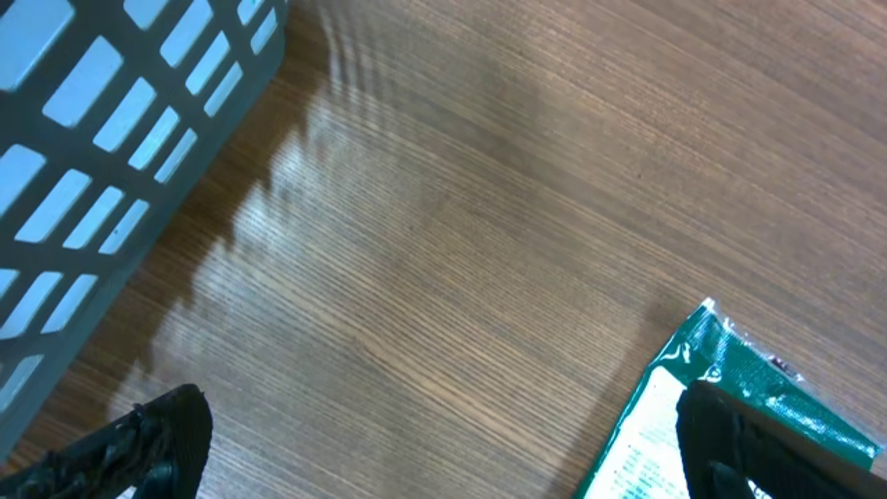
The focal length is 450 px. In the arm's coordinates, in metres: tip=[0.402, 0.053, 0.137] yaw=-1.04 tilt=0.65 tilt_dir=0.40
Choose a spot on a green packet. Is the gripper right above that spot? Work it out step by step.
Green packet: at (710, 354)
Spot straight below the gripper: (415, 364)
Error right in the picture ≈ 0.164 m
Error up in the picture ≈ 0.006 m
Picture right, in the arm's axes = (cos(yaw), sin(yaw)) = (cos(-1.04), sin(-1.04)) = (0.506, -0.862)
Picture up, in the arm's axes = (-sin(yaw), cos(yaw)) = (0.862, 0.506)
Move = error right * picture right + error up * picture up = 0.164 * (0.506, -0.862) + 0.006 * (0.862, 0.506) = (0.088, -0.138) m
Target = tip + move = (0.402, 0.053) + (0.088, -0.138) = (0.490, -0.085) m
Distance to move = sqrt(0.088^2 + (-0.138)^2) = 0.164 m
Lined up (within 0.02 m)? 0.164 >= 0.02, so no
